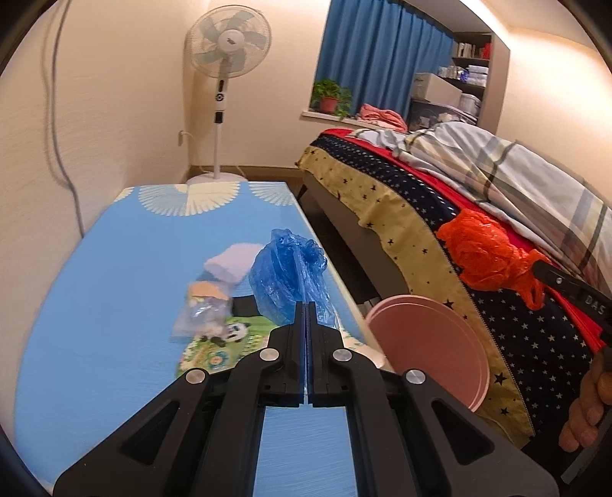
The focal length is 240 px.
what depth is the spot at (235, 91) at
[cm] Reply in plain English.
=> The depth of the spot at (235, 91) is 118.1 centimeters.
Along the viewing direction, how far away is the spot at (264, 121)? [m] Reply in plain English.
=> The spot at (264, 121) has a depth from the camera of 1.369 meters.
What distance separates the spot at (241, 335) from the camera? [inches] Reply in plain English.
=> The spot at (241, 335) sits 9.1 inches from the camera.
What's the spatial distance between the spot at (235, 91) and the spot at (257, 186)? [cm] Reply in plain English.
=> From the spot at (235, 91) to the spot at (257, 186) it is 106.6 centimeters.
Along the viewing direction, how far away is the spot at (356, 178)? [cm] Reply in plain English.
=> From the lens, the spot at (356, 178) is about 74.3 centimeters away.
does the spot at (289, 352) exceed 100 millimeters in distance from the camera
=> No
